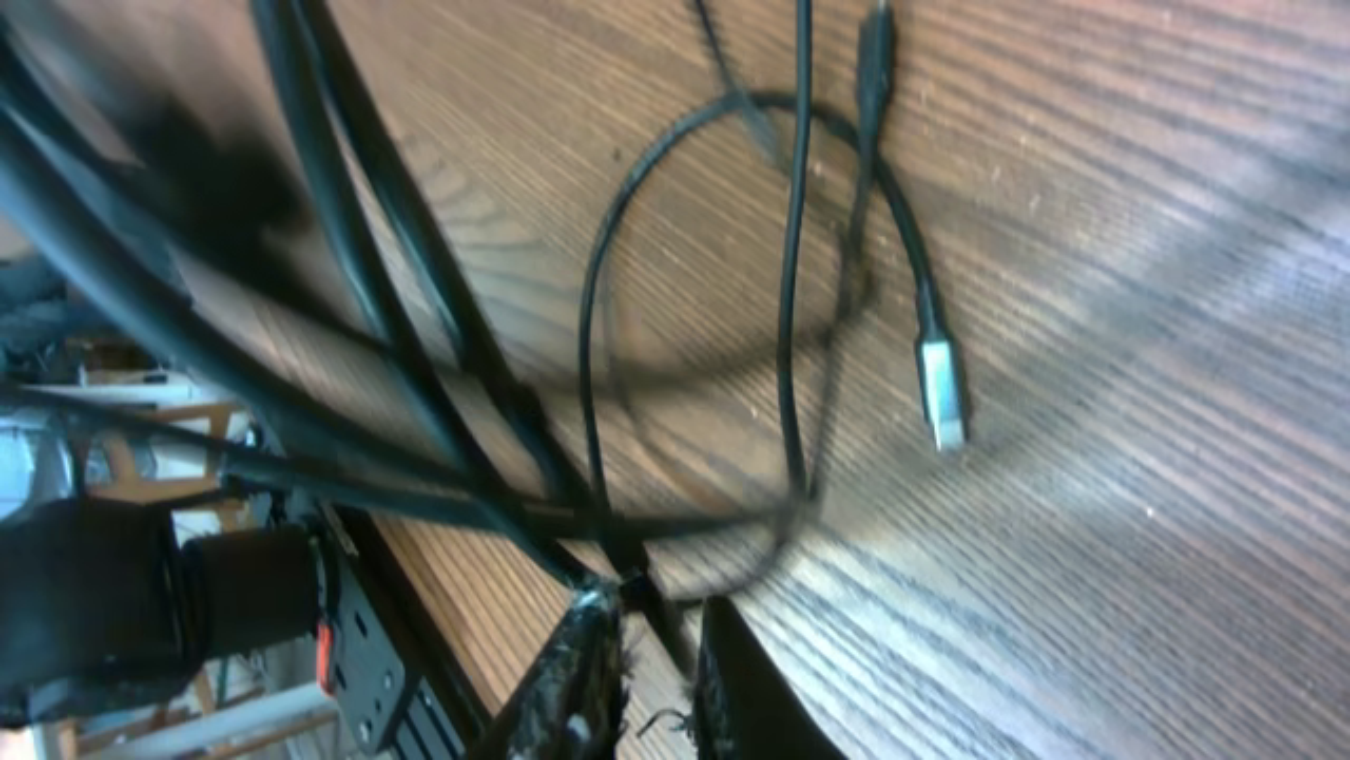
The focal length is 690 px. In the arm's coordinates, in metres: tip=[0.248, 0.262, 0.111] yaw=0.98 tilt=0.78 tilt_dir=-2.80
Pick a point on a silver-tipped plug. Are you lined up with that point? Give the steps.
Silver-tipped plug: at (939, 378)
Going straight down, the gripper lands at: (941, 506)
Error right in the image ≈ -0.001 m
Error up in the image ≈ 0.035 m
Image right, in the arm's axes = (cos(yaw), sin(yaw)) = (cos(0.98), sin(0.98)) = (0.557, 0.830)
Image up, in the arm's axes = (-sin(yaw), cos(yaw)) = (-0.830, 0.557)
Move = error right * image right + error up * image up = -0.001 * (0.557, 0.830) + 0.035 * (-0.830, 0.557) = (-0.030, 0.019) m
New position = tip + move = (0.248, 0.262) + (-0.030, 0.019) = (0.218, 0.281) m
Length of the move = sqrt((-0.030)^2 + 0.019^2) = 0.036 m
Lined up (within 0.02 m)? 0.036 >= 0.02, so no
